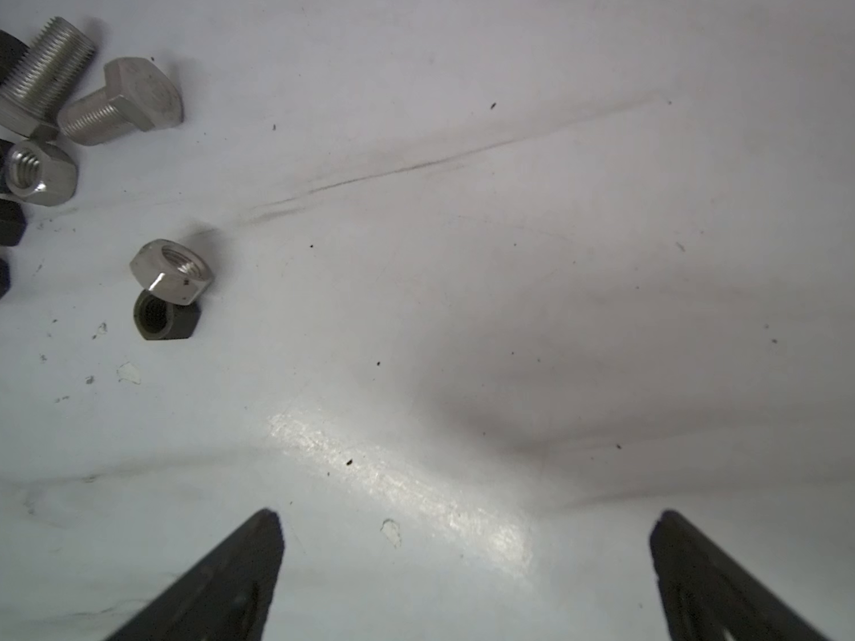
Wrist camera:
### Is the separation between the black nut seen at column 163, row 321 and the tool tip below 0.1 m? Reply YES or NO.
NO.

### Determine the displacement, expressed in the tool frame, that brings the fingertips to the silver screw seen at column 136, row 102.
Go 0.12 m left, 0.09 m up and 0.11 m forward.

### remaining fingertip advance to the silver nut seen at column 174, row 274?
0.08 m from the fingertips.

